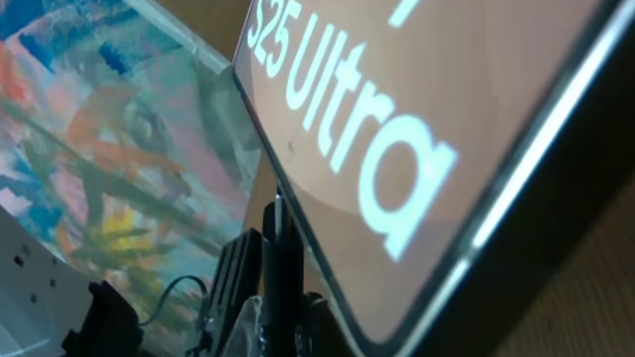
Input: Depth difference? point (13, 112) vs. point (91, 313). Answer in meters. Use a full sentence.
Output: The distance from the camera to point (13, 112) exceeds that to point (91, 313) by 0.608 m.
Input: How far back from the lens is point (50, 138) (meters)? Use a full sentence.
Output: Point (50, 138) is at a depth of 0.972 m.
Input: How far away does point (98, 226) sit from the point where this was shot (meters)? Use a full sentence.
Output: Measured from the camera, point (98, 226) is 1.184 m away.
